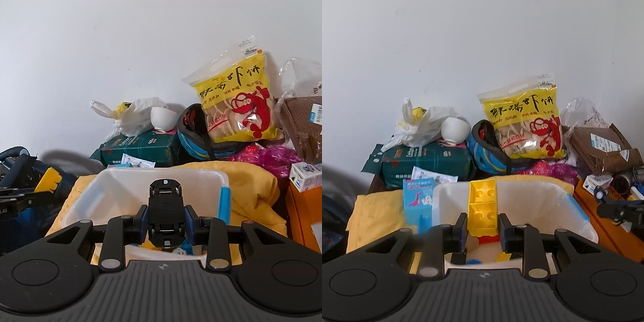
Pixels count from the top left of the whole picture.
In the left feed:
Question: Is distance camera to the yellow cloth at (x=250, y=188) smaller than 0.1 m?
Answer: no

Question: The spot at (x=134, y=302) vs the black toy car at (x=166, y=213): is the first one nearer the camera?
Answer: yes

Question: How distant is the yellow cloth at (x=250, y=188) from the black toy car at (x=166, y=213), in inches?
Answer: 11.3 in

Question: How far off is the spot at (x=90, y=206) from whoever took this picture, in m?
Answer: 0.359 m

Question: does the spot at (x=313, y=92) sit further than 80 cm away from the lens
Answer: no

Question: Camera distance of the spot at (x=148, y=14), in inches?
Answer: 19.2 in

